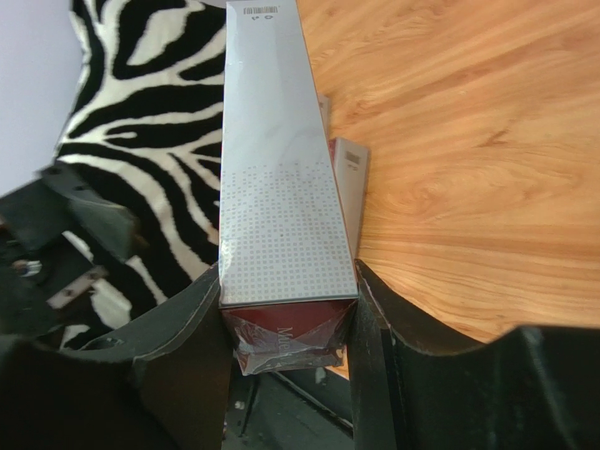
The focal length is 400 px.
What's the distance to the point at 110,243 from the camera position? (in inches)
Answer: Depth: 11.6 in.
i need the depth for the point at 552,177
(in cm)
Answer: It's roughly 24.7 cm from the lens.
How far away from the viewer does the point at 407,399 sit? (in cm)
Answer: 7.0 cm, roughly.
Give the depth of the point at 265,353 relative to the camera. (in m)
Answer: 0.135 m, roughly.
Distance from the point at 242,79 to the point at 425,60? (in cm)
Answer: I get 26.1 cm.
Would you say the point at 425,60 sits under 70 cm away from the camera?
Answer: Yes
